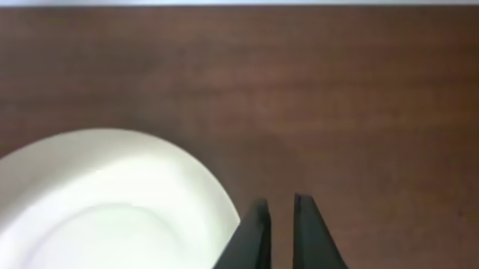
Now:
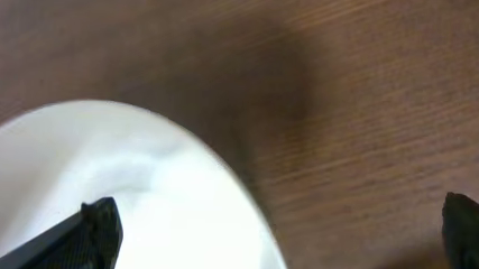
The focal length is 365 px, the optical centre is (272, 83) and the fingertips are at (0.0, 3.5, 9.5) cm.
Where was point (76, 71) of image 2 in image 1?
[97, 117]
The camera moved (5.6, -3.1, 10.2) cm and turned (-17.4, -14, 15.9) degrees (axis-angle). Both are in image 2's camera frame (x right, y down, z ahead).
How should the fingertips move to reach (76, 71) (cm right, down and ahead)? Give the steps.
Same point in image 1: (97, 117)
Lens distortion: small
Corrected for the turn = (97, 117) rotated by (17.4, 14, -15.9) degrees = (196, 39)
Disparity in x = 196 − 76 = 120 px
Pixels from centre = 196 − 272 = -76 px
Depth = (focal length × move right − pixels from centre × move ahead) / disparity = (365 × 5.6 − (-76) × 10.2) / 120 = (2044 − (-775.2)) / 120 = 2819.2 / 120 = 23.5 cm
Right of the camera = (x − centre x) × depth / focal length = (76 − 272) × 23.5 / 365 = -12.6 cm
Down from the camera = (y − centre y) × depth / focal length = (71 − 83) × 23.5 / 365 = -0.8 cm
Offset = (right, down, depth) − fingertips = (-12.6, -0.8, 23.5) − (0.0, 3.5, 9.5) = (-12.6, -4.3, 14.0) cm
Between the fingers? no
